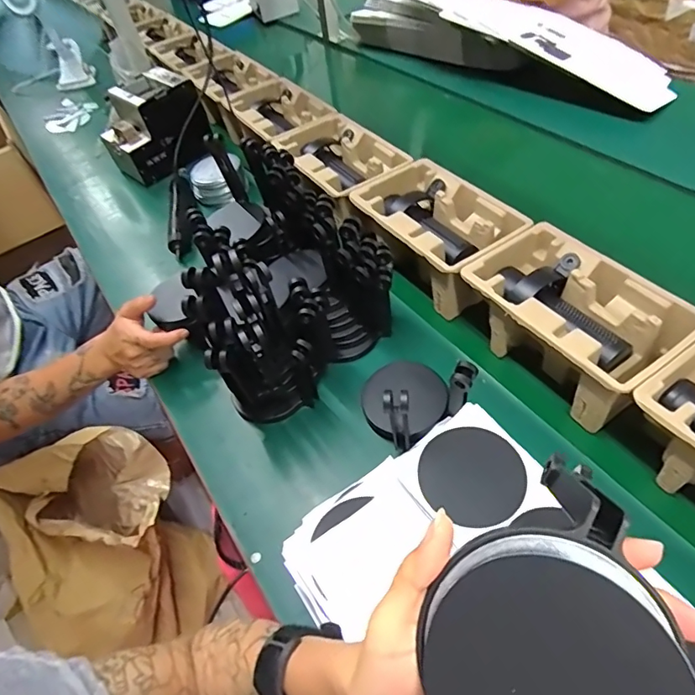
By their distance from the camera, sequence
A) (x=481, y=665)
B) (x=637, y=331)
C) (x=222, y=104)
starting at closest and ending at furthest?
(x=481, y=665), (x=637, y=331), (x=222, y=104)

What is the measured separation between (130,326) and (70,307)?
0.54 m

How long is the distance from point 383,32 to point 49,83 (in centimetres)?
108.9

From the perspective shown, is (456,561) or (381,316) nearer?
(456,561)

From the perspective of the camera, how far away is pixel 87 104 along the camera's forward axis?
4.360ft

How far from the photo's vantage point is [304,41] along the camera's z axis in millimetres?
1620

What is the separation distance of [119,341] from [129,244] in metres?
0.35

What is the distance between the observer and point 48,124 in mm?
1254

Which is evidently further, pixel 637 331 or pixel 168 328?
pixel 168 328

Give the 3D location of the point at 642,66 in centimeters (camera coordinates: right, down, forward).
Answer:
(63.5, -60.5, 101.8)

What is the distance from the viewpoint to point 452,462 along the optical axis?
0.45m

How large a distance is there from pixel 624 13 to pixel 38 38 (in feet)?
6.14

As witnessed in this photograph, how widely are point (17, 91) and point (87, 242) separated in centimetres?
93.0

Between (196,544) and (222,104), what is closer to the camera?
(222,104)

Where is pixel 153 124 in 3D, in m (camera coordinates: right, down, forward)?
(-0.374, -0.430, 0.926)

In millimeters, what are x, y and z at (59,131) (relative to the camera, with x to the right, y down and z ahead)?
(-771, -579, 1290)

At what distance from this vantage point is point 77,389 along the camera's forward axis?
0.69 metres

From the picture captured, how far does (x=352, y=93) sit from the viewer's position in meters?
1.51

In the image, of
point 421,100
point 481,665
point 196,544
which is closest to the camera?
point 481,665

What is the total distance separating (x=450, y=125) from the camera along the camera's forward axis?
61.12 inches

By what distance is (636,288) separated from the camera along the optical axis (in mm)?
533

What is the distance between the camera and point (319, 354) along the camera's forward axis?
2.028 ft

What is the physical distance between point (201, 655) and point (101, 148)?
1096mm
